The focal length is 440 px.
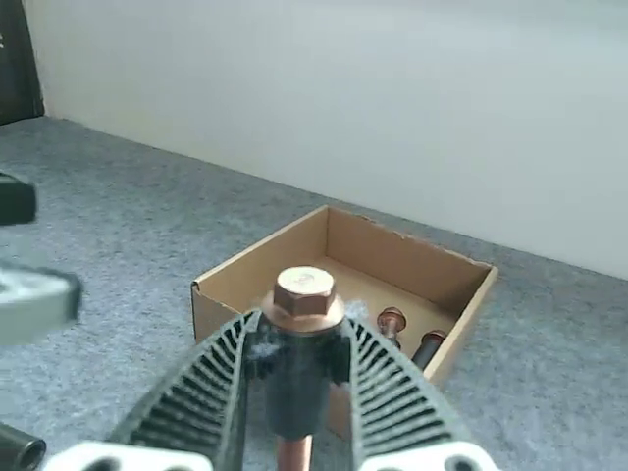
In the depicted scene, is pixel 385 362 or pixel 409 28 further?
pixel 409 28

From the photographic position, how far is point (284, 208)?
0.488 m

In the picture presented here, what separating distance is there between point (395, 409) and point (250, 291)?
251 mm

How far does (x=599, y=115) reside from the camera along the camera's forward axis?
36.5cm

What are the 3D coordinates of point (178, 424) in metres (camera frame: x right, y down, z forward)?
(-0.027, 0.035, 0.082)

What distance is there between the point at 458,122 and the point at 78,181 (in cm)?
42.1

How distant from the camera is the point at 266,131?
0.521 metres

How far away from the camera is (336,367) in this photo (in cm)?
11.2

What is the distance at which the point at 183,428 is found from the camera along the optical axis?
0.081 m

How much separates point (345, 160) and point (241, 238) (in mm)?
149

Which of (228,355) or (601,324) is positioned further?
(601,324)

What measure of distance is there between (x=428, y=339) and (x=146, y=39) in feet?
1.590

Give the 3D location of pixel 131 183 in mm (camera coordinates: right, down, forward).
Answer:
(-223, -60, 512)

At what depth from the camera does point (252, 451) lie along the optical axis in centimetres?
23.7

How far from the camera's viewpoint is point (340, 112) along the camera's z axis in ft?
1.535

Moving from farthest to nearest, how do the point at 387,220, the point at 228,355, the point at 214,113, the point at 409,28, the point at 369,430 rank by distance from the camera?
the point at 214,113
the point at 387,220
the point at 409,28
the point at 228,355
the point at 369,430

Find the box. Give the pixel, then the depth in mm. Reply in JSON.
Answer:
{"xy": [265, 262], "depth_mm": 330}

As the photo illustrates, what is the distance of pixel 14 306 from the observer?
0.084 m
